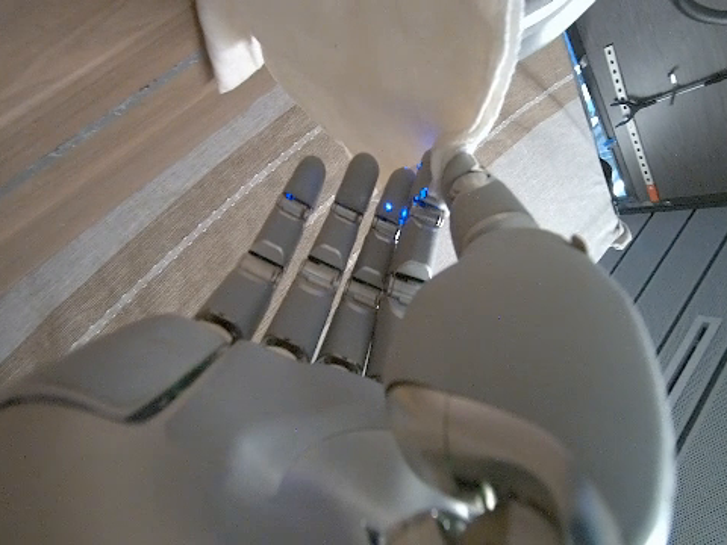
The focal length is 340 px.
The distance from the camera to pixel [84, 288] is 52.4 cm.
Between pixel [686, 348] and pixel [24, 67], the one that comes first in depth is pixel [24, 67].
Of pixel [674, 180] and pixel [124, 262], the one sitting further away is pixel [674, 180].
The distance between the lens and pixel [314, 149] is 63.9 cm.
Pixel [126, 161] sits 41.6 cm from the camera.
